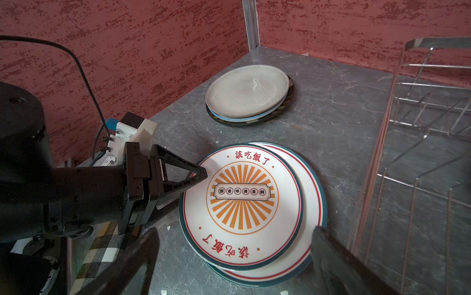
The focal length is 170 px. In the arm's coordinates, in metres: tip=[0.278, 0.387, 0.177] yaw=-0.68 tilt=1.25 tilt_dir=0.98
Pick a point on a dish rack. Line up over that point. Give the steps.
Dish rack: at (416, 192)
Going straight down, the gripper lands at: (260, 276)
Gap right in the image ~ 0.221 m
Gap up in the image ~ 0.083 m
Image right, in the arm's axes = (cos(yaw), sin(yaw)) = (cos(-0.68), sin(-0.68)) = (0.778, -0.629)
Image up, in the arm's axes = (-sin(yaw), cos(yaw)) = (0.629, 0.778)
Move = gap right * image right + gap up * image up = 0.221 * (0.778, -0.629) + 0.083 * (0.629, 0.778) = (0.224, -0.074) m
New position = tip + move = (0.278, 0.387) + (0.224, -0.074) = (0.502, 0.313) m
Distance to move = sqrt(0.224**2 + (-0.074)**2) = 0.236 m
Lined up before the move (within 0.02 m)? 0.236 >= 0.02, so no
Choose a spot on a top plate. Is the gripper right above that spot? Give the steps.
Top plate: at (249, 89)
Going straight down, the gripper lands at: (260, 276)
Gap right in the image ~ 0.019 m (measured parallel to the ground, though from here the point appears left of the landing spot)
Gap up in the image ~ 0.364 m
Image right, in the arm's axes = (cos(yaw), sin(yaw)) = (cos(-0.68), sin(-0.68)) = (0.778, -0.629)
Image up, in the arm's axes = (-sin(yaw), cos(yaw)) = (0.629, 0.778)
Move = gap right * image right + gap up * image up = 0.019 * (0.778, -0.629) + 0.364 * (0.629, 0.778) = (0.244, 0.271) m
New position = tip + move = (0.278, 0.387) + (0.244, 0.271) = (0.522, 0.658) m
Distance to move = sqrt(0.244**2 + 0.271**2) = 0.365 m
Lined up (within 0.02 m)? 0.365 >= 0.02, so no
